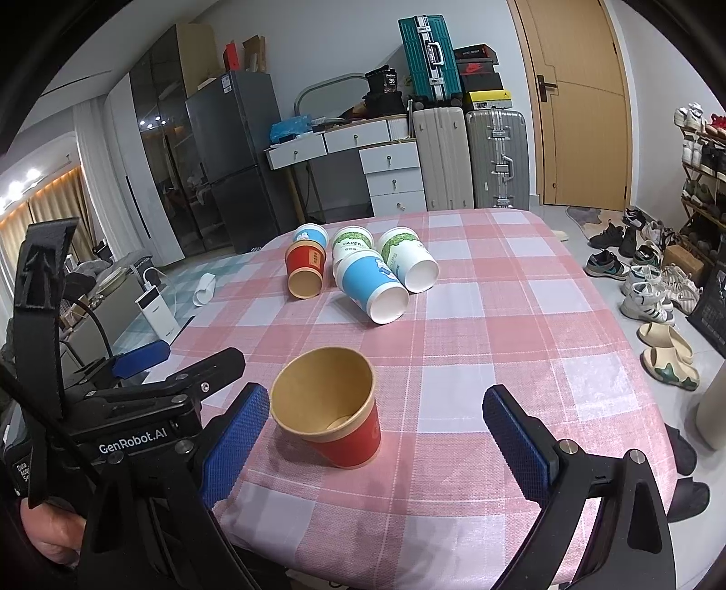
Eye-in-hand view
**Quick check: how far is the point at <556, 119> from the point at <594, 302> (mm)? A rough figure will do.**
About 2293 mm

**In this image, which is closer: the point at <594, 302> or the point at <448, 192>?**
The point at <594, 302>

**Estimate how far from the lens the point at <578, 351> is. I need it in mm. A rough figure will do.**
About 238 mm

